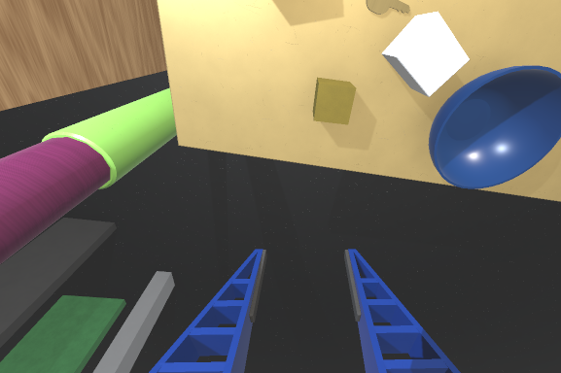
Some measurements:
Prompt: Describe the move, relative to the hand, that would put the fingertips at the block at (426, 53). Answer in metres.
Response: 0.119 meters right, 0.083 meters up, 0.173 meters forward

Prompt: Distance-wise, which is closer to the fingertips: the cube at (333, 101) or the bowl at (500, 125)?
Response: the cube

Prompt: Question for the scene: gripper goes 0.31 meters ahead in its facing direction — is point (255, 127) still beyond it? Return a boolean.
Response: false

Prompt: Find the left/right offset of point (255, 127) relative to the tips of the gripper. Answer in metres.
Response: 0.070 meters left

